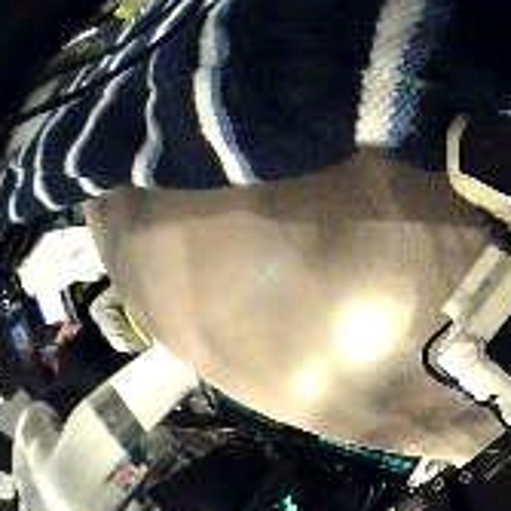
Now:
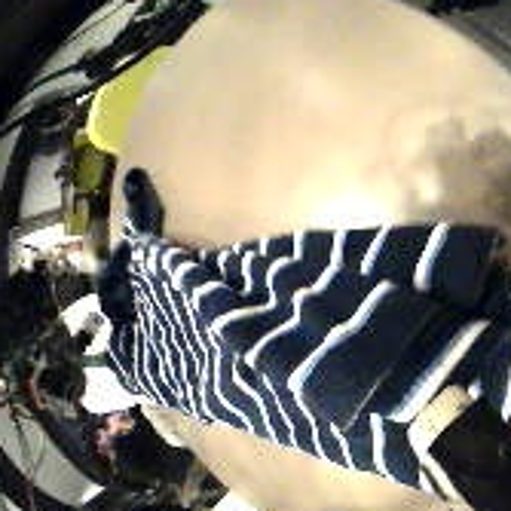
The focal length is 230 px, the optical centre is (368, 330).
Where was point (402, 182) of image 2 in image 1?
out of view
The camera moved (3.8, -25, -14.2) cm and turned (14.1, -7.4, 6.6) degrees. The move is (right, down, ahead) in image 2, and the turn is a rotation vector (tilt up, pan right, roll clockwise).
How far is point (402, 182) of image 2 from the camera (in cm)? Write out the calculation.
Match in image 1: out of view, so can't triangulate
Depth by eye ≈ 10.4 cm
